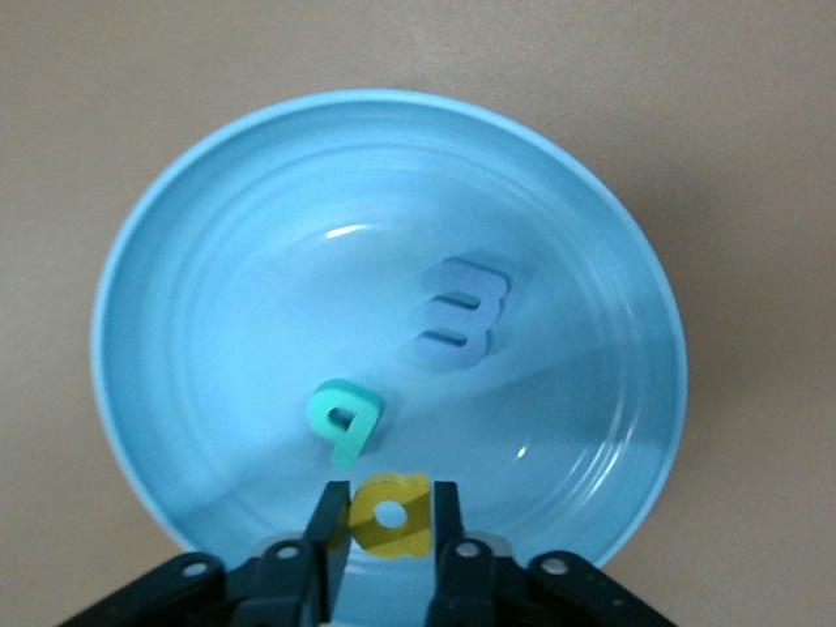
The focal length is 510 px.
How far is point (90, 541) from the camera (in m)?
0.226
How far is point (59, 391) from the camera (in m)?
0.205
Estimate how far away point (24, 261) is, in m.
0.189
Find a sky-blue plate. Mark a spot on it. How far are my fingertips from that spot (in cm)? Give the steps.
Where the fingertips would meet: at (390, 510), depth ≈ 16.4 cm
Sky-blue plate: at (196, 261), depth ≈ 17.3 cm
Ahead = object depth − fingertip depth = 17.3 − 16.4 = 0.9 cm
Right of the fingertips ≈ -6.7 cm
Down from the fingertips ≈ -8.2 cm
Distance = √(ahead² + right² + down²) = √(0.9² + (-6.7)² + (-8.2)²) = 10.6 cm
